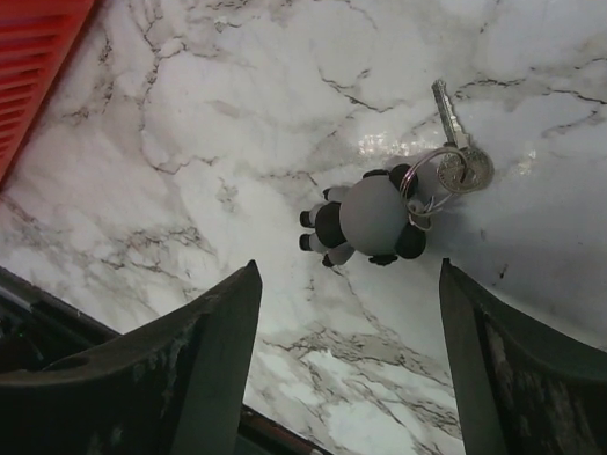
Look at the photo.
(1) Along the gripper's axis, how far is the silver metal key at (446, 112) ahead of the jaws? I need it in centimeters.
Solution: 3 centimeters
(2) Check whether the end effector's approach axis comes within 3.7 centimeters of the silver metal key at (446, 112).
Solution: No
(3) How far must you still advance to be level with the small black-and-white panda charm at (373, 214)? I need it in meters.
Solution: 0.01 meters
